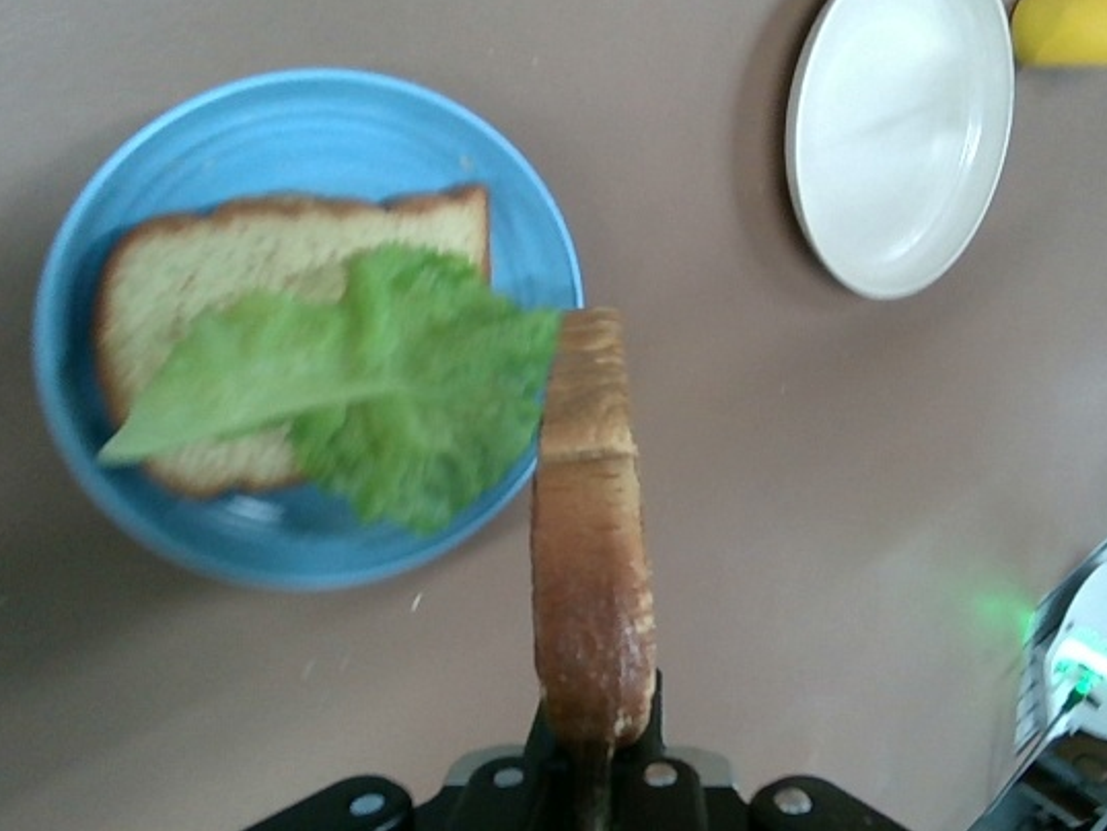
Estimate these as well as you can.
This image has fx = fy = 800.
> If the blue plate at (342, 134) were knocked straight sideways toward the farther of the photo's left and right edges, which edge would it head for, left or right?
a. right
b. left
a. right
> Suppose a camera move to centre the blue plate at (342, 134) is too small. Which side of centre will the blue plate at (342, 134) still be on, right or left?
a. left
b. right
a. left
